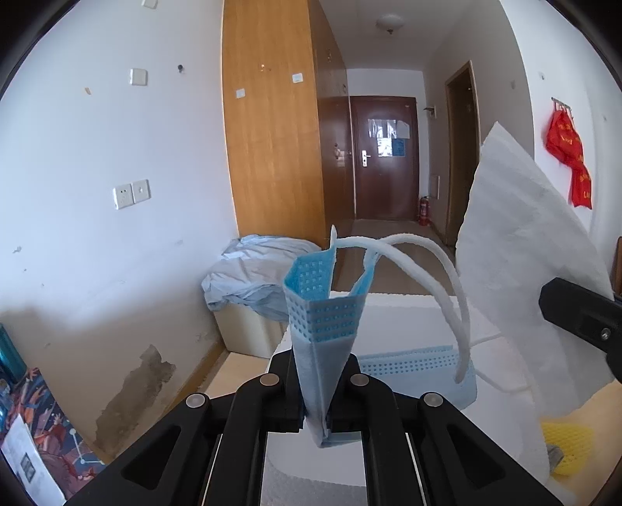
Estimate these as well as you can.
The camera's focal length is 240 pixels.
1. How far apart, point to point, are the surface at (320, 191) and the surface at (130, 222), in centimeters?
Around 98.0 cm.
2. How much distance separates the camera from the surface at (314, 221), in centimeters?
Around 138.1 cm.
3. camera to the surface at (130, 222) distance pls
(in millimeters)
Around 710 mm.
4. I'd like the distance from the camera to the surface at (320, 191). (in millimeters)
Around 1293 mm.
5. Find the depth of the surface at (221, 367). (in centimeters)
Around 122.7 cm.
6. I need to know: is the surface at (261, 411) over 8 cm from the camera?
No.
